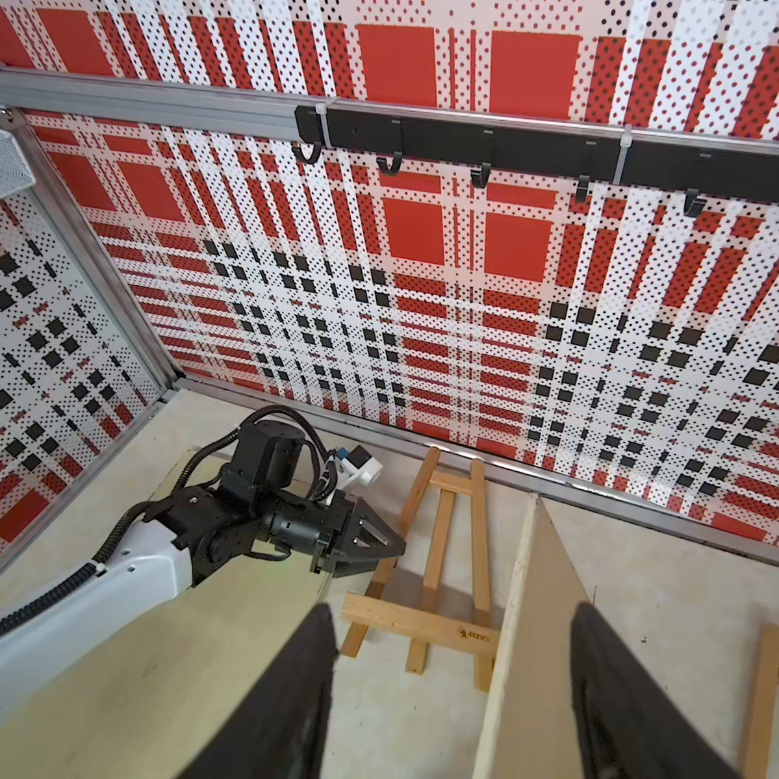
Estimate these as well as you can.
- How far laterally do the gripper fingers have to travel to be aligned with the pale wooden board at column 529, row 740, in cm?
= right: 4.4
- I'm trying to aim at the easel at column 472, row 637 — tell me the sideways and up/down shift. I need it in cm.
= right: 2.9, down: 36.1
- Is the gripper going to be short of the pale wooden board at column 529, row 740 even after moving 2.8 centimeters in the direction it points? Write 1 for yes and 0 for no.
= 1
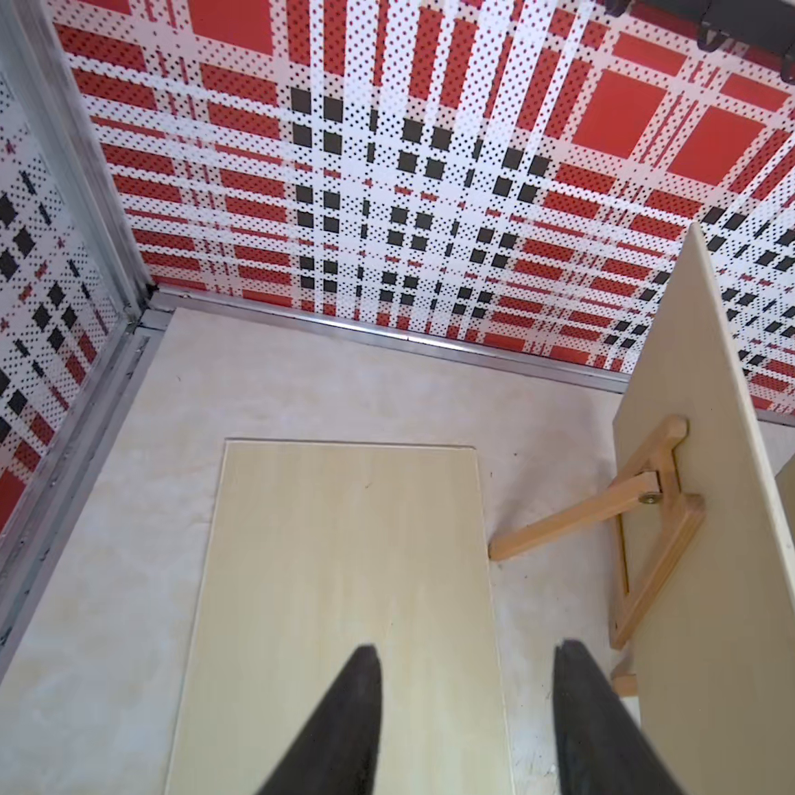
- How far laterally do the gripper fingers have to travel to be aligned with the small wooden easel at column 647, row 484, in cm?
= right: 15.3
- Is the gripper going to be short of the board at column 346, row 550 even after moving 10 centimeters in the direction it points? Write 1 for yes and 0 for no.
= 1
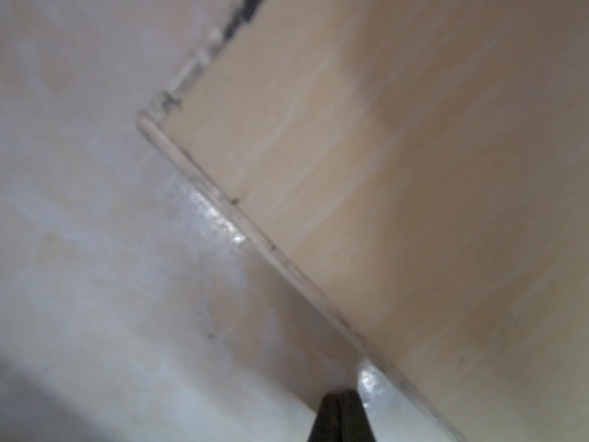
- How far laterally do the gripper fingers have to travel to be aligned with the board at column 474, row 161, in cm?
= right: 3.3
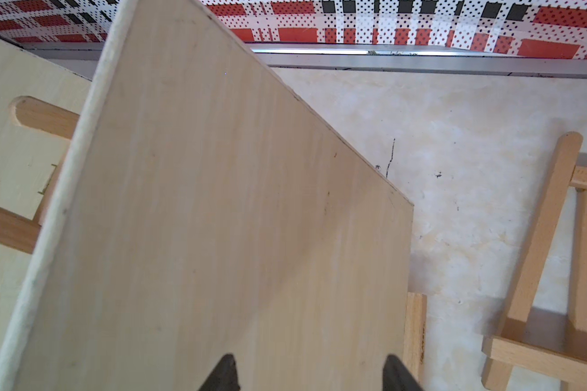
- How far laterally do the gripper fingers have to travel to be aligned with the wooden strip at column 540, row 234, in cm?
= right: 25.7
